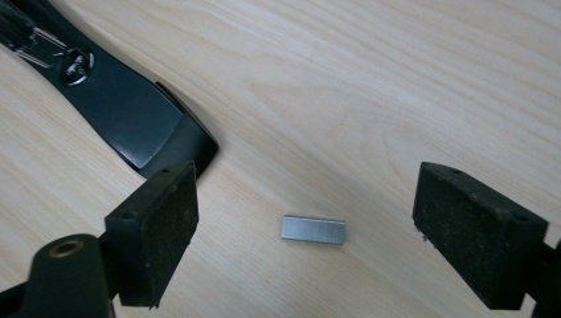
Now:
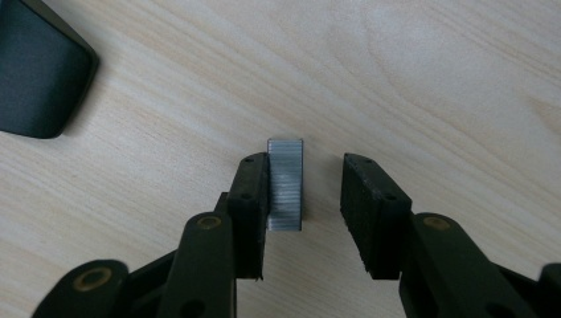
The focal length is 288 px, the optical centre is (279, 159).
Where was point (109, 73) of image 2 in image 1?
[222, 157]
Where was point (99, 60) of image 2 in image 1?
[219, 149]
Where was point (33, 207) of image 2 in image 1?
hidden
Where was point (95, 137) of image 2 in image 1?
[205, 195]
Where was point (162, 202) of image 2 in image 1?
[240, 244]
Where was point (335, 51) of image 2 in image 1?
[365, 157]
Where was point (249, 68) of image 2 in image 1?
[309, 162]
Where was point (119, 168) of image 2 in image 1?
[216, 217]
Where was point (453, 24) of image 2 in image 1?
[442, 148]
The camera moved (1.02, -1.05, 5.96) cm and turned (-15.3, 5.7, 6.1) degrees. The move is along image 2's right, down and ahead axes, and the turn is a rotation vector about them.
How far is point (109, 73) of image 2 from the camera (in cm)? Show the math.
In image 1: (222, 157)
Lens distortion: small
Without the rotation = (222, 157) rotated by (15.3, -5.7, -6.1) degrees = (185, 85)
Parallax in x = 185 - 109 = 76 px
Pixels from centre = 185 - 279 = -94 px
Depth = (focal length * move right - pixels from centre * move ahead) / parallax = (288 * 1.02 - (-94) * 5.96) / 76 = (293.76 - (-560.24)) / 76 = 854 / 76 = 11.2 cm
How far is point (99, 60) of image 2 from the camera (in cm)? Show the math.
In image 1: (219, 149)
Lens distortion: small
Without the rotation = (219, 149) rotated by (15.3, -5.7, -6.1) degrees = (180, 77)
Parallax in x = 180 - 99 = 81 px
Pixels from centre = 180 - 279 = -99 px
Depth = (focal length * move right - pixels from centre * move ahead) / parallax = (288 * 1.02 - (-99) * 5.96) / 81 = (293.76 - (-590.04)) / 81 = 883.8 / 81 = 10.9 cm
